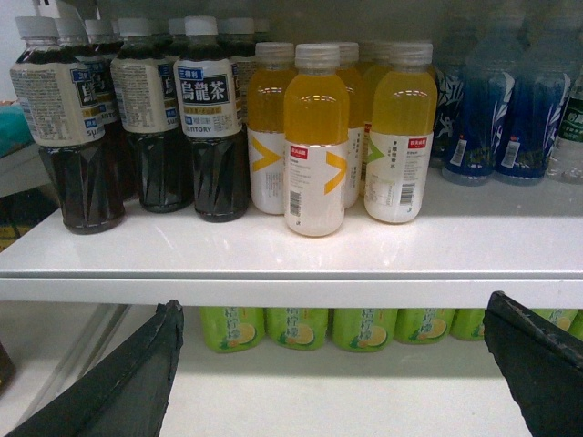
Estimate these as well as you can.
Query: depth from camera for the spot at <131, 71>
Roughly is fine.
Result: Estimated at 36 cm.
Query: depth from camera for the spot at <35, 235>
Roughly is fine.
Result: Estimated at 40 cm.
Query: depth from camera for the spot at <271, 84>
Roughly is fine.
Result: Estimated at 37 cm.
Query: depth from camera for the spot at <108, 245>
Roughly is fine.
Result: Estimated at 38 cm.
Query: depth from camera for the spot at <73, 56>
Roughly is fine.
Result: Estimated at 34 cm.
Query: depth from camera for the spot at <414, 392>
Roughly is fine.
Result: Estimated at 52 cm.
